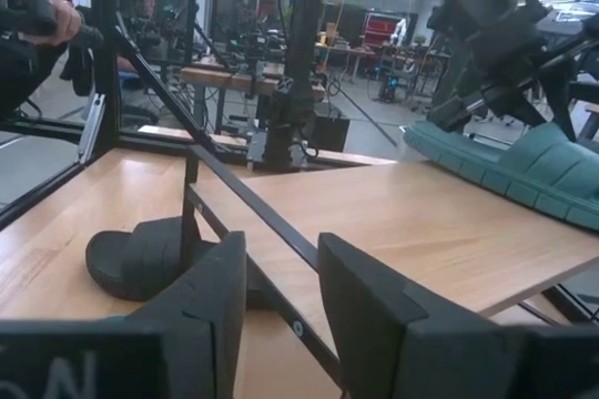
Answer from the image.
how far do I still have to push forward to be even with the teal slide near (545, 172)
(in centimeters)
22.4 centimeters
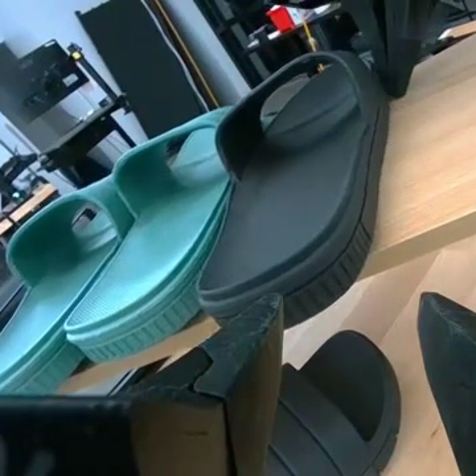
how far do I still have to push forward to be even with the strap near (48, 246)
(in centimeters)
20.8 centimeters
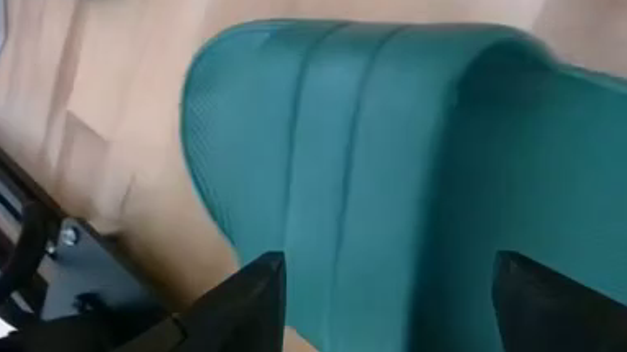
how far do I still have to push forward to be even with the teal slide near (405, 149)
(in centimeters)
2.5 centimeters
